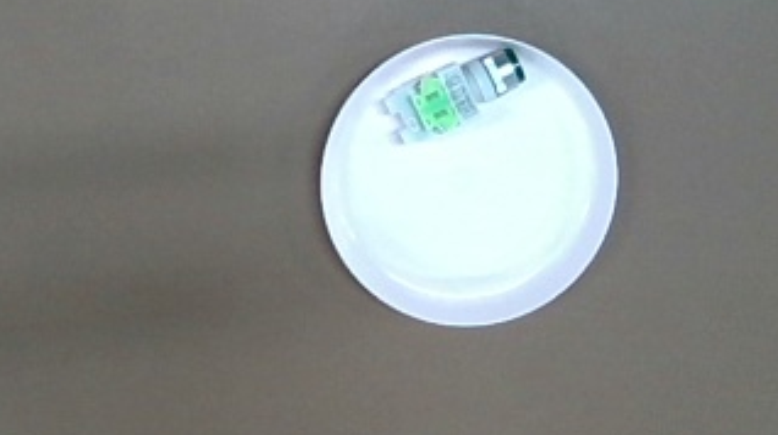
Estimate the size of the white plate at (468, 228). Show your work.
True size ≈ 18.5 cm
Edge pixels: (335, 247), (600, 114)
Size in pixels = √((600 - 335)² + (247 - 114)²) = 297 px
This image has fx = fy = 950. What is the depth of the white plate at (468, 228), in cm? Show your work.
Distance from the camera = focal length × true size / size in pixels = 950 × 18.5 / 297 = 59.2 cm
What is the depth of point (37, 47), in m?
0.599
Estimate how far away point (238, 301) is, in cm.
62.0
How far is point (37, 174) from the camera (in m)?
0.610
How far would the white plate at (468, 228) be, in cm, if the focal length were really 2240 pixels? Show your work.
Distance from the camera = focal length × true size / size in pixels = 2240 × 18.5 / 297 = 139.5 cm
